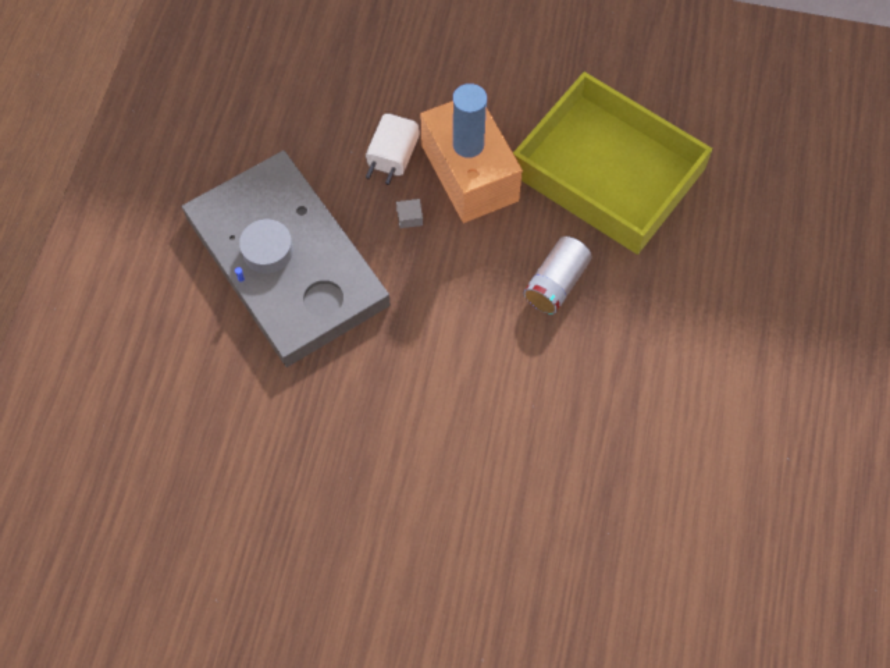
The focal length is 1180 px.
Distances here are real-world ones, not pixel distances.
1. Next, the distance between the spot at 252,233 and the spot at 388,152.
About 14.7 cm.
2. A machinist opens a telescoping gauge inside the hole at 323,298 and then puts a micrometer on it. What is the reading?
About 3.5 cm.
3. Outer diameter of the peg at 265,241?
About 4.4 cm.
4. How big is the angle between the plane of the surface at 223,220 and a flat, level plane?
About 0 deg.
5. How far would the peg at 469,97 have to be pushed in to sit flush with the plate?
About 6.9 cm.
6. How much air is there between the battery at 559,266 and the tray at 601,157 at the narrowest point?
About 3.6 cm.
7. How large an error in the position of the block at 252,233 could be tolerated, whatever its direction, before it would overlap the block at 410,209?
About 4.9 cm.
